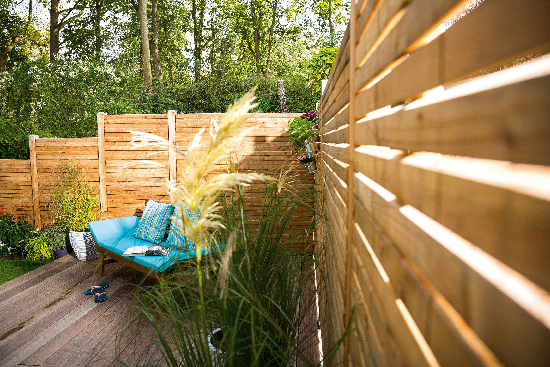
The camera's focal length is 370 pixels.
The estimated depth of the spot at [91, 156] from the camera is 19.4 feet.
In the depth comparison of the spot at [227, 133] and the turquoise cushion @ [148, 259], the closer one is the spot at [227, 133].
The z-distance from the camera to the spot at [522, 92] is 3.4 feet.
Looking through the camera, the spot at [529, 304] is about 3.4 feet away.
